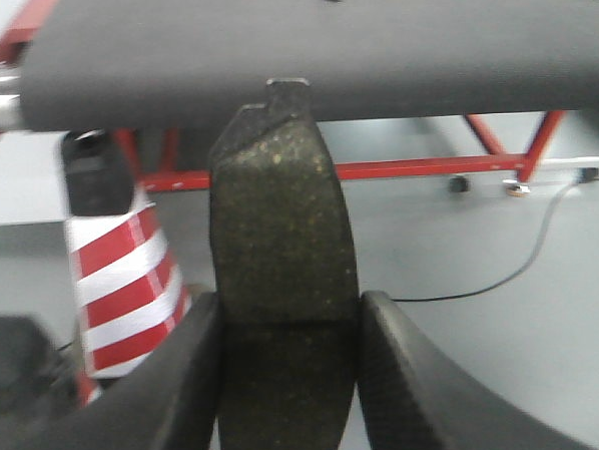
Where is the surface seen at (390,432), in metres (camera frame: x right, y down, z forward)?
(0.017, 0.038, 0.093)

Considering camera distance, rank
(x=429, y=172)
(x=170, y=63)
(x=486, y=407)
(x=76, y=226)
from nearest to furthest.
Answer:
(x=486, y=407)
(x=170, y=63)
(x=76, y=226)
(x=429, y=172)

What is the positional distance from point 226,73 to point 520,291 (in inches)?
46.64

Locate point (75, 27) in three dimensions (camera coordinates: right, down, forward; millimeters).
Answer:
(-344, -303, 745)

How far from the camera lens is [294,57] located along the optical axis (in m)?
0.693

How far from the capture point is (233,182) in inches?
4.48

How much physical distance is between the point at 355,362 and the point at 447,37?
28.03 inches

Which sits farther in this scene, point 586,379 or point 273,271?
point 586,379

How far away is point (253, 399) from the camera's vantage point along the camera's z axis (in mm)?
126

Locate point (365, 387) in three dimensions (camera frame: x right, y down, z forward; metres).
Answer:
(0.015, 0.038, 0.117)

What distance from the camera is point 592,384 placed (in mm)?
1281

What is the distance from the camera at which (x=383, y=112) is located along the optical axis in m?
0.714

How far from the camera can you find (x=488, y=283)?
1.508 metres

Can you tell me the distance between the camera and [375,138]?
2000 mm

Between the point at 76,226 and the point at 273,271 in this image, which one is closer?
the point at 273,271

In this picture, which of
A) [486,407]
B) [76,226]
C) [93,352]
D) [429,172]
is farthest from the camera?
[429,172]

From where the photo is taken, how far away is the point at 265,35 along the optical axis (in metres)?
0.727

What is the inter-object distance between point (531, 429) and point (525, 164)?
183.2 centimetres

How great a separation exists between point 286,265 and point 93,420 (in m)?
0.057

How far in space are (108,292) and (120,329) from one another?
0.110 meters

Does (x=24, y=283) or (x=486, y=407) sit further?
(x=24, y=283)

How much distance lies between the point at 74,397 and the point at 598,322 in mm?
1372

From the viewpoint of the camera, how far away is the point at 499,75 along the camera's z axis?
701mm
